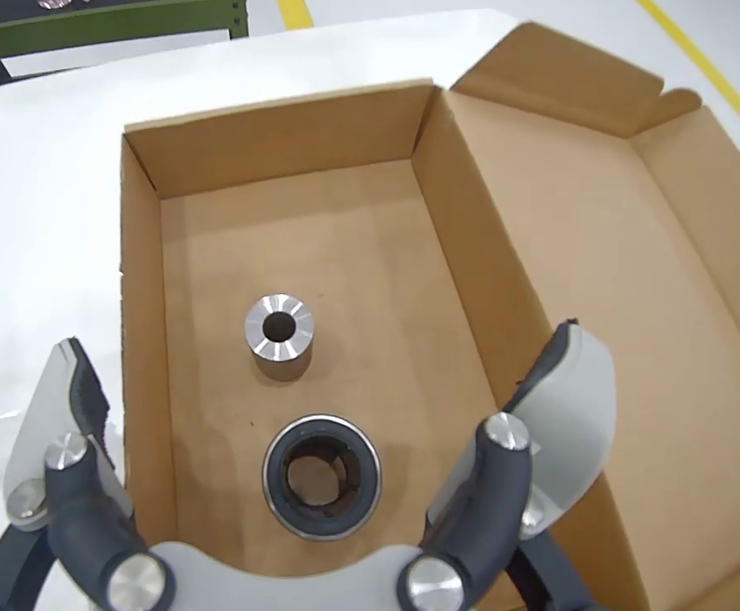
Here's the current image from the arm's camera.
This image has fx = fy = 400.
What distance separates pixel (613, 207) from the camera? 291 mm
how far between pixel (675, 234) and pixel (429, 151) 196 mm
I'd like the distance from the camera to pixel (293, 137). 273 mm
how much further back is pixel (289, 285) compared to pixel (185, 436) 46 mm
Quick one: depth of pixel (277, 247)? 280 mm
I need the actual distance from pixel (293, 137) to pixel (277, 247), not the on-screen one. 77 mm
